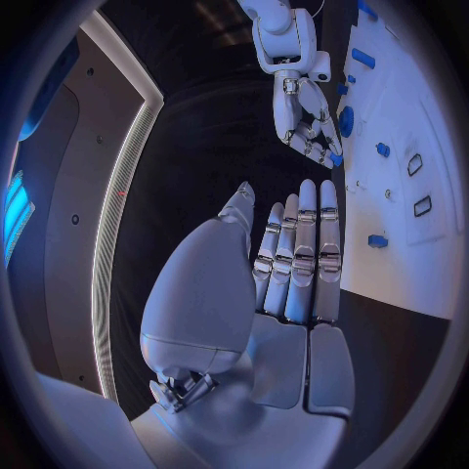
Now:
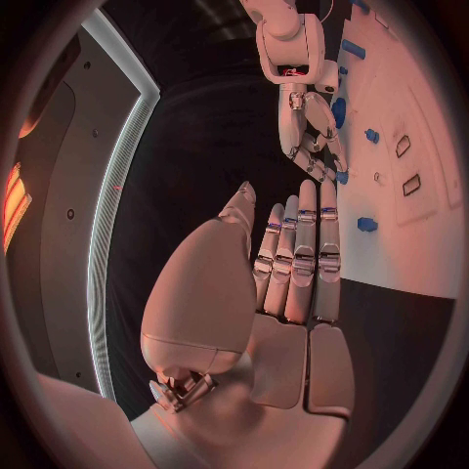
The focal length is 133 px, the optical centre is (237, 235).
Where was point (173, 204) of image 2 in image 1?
[177, 211]
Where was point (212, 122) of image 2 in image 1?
[216, 128]
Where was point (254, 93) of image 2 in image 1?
[258, 98]
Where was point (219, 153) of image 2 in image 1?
[223, 160]
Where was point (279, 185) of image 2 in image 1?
[285, 192]
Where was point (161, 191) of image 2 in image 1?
[165, 198]
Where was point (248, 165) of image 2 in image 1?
[253, 172]
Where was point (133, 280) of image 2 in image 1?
[137, 286]
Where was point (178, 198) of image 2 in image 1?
[182, 205]
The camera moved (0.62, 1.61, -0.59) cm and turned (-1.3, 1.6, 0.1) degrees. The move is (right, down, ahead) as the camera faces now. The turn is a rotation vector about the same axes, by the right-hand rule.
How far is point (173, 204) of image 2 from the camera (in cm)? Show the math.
Same point in image 1: (177, 211)
Lens distortion: too large to triangulate
Estimated depth ≈ 70.3 cm
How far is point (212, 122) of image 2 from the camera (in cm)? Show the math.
Same point in image 1: (216, 128)
Lens distortion: too large to triangulate
Estimated depth ≈ 73.4 cm
